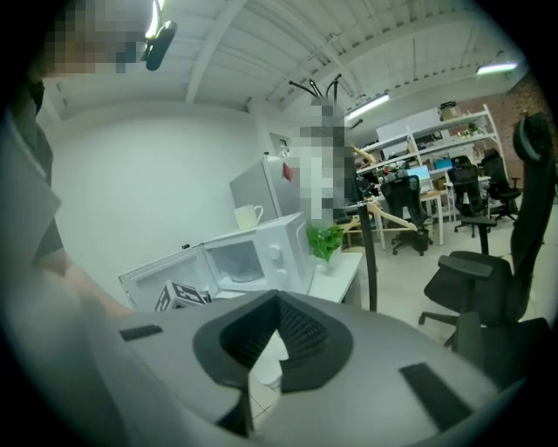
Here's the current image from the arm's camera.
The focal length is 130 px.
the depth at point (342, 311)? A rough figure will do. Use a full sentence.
Point (342, 311) lies at roughly 66 millimetres from the camera.
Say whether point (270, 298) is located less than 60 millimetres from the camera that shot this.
No.
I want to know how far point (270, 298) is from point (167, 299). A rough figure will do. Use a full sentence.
The vector from point (270, 298) to point (167, 299) has a length of 168 millimetres.
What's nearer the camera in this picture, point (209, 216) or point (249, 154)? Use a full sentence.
Looking at point (209, 216) and point (249, 154), the camera sits closer to point (209, 216).
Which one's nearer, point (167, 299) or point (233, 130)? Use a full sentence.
Between point (167, 299) and point (233, 130), the one more in the foreground is point (167, 299).
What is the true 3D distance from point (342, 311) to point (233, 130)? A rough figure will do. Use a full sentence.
In the real scene, point (342, 311) and point (233, 130) are separated by 2009 millimetres, point to point.
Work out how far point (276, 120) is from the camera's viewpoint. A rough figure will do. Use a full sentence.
As far as I can tell, point (276, 120) is 1787 millimetres from the camera.
